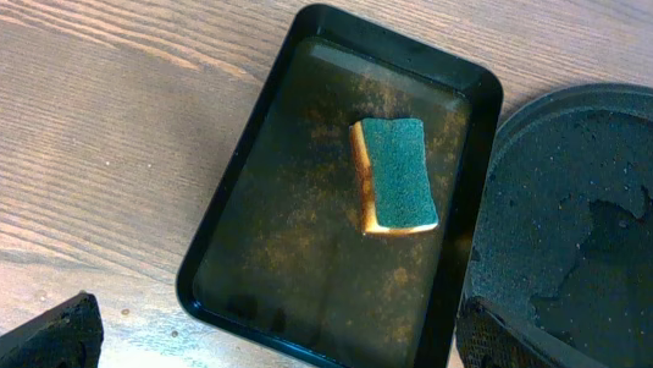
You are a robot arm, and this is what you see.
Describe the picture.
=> A sponge with a green scouring side lies in a stained black rectangular tray on a wooden surface, next to a dark round pan or dish, with black gripper fingers at the bottom corners.
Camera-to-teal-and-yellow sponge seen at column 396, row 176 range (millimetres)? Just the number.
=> 303
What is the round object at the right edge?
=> It is a dark, round pan or dish with wet patches on it.
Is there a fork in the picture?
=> No, there is no fork in view.
